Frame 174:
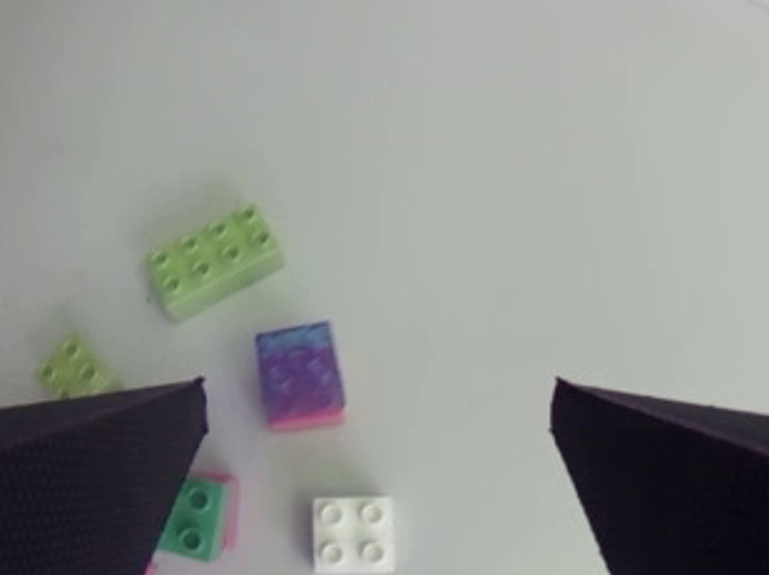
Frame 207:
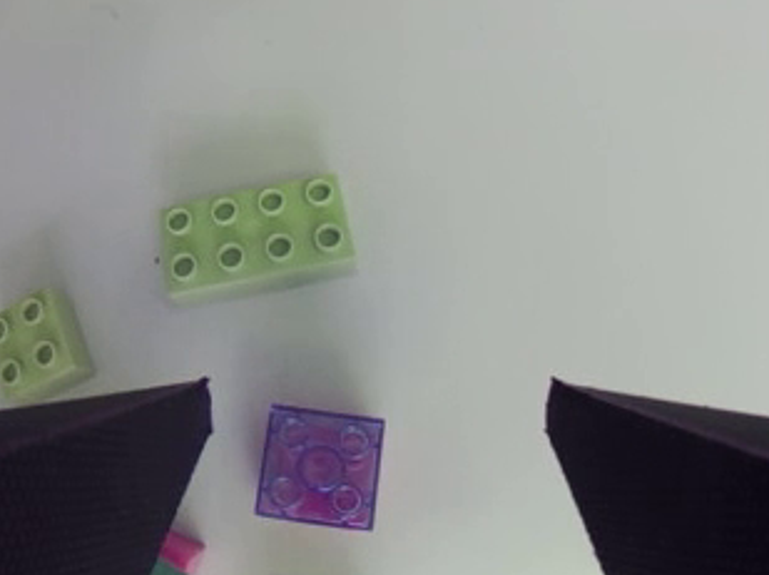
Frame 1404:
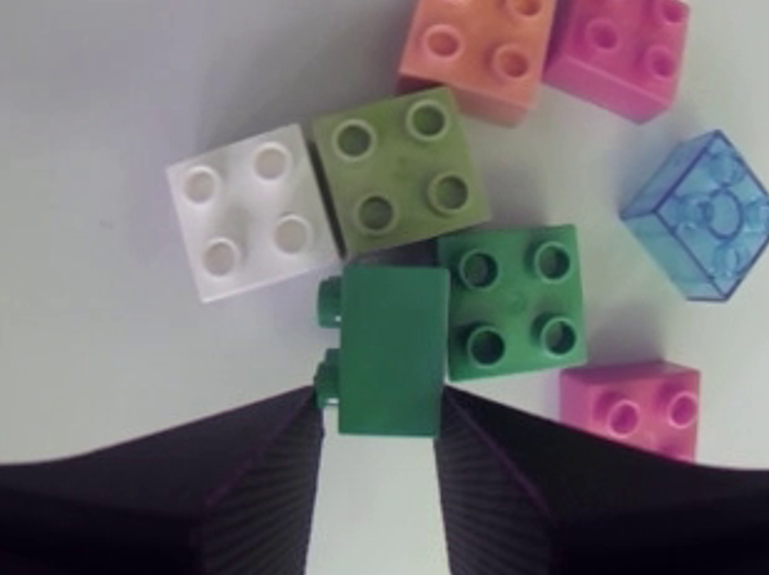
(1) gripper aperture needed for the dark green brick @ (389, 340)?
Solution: approximately 0.8 inches
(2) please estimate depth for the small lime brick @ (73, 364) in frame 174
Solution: approximately 9.0 inches
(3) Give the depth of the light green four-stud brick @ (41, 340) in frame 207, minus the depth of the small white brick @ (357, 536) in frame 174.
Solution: -1.5 inches
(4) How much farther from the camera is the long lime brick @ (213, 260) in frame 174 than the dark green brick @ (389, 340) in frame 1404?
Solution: 6.4 inches
